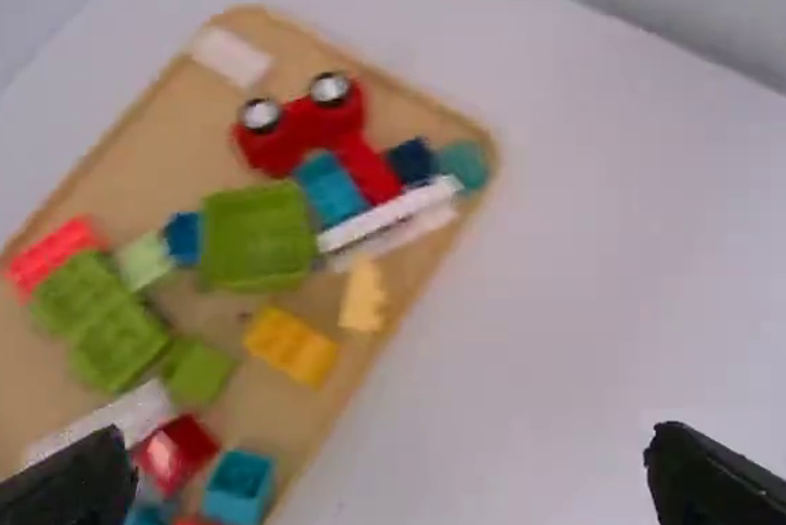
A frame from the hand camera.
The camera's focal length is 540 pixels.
How far forward must the end effector still travel before its fingertips draw even with the tan block tray located at (158, 159)? A rough figure will do. Don't use digits.

thirty-three centimetres

If you want to line up with the tan block tray located at (158, 159), is it a left or a right move?

left

